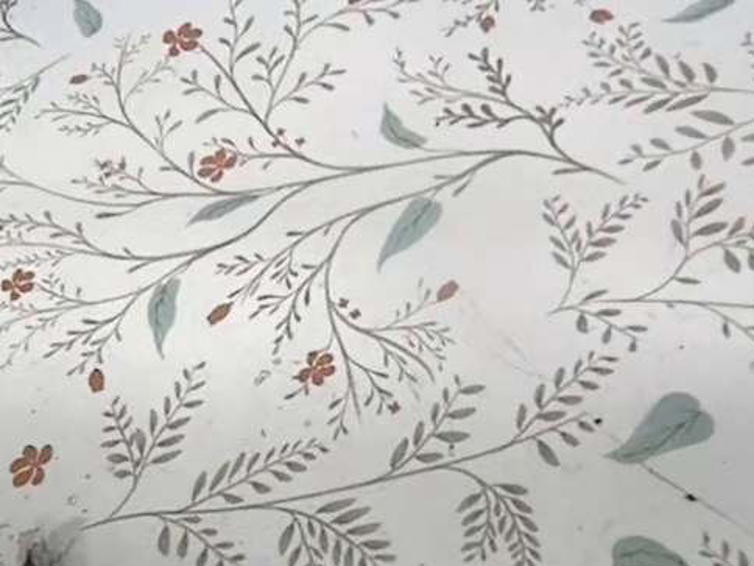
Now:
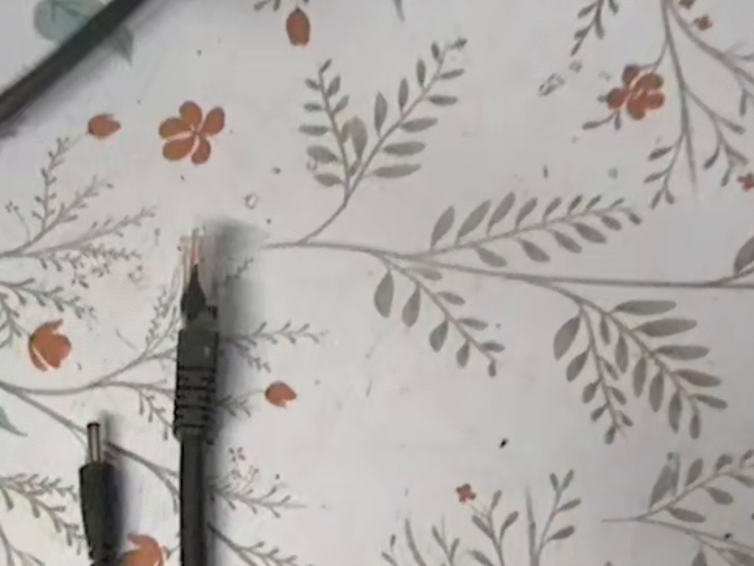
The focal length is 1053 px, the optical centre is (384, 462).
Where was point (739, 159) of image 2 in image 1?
[387, 395]
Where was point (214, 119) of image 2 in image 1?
[45, 453]
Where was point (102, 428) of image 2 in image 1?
out of view
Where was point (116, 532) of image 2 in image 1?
out of view
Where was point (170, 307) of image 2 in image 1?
out of view
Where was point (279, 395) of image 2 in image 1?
out of view
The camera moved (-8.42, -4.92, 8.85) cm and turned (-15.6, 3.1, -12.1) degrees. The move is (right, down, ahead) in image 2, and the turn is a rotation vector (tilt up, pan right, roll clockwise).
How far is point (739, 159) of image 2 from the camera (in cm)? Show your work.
Match in image 1: (387, 395)
Lens distortion: small, but non-square pixels can throw off triangulation
Depth by eye ~ 23.9 cm
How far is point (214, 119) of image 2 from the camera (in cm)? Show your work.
Match in image 1: (45, 453)
Lens distortion: small, but non-square pixels can throw off triangulation
Depth by eye ~ 26.1 cm
